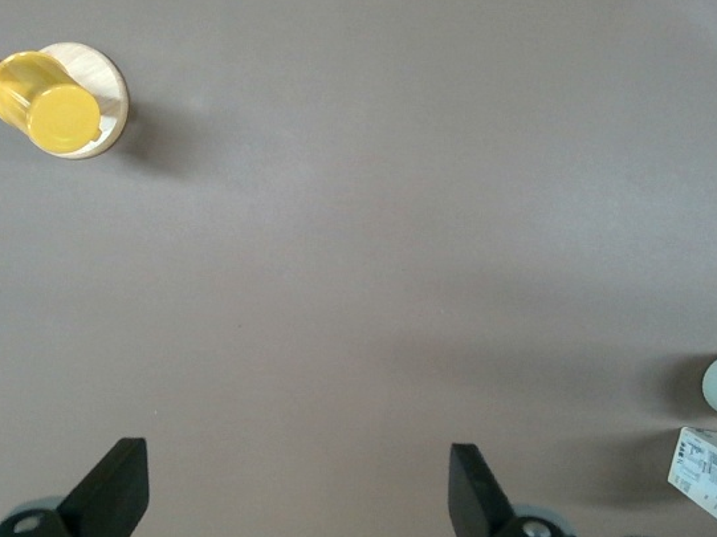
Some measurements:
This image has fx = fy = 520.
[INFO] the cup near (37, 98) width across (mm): 65
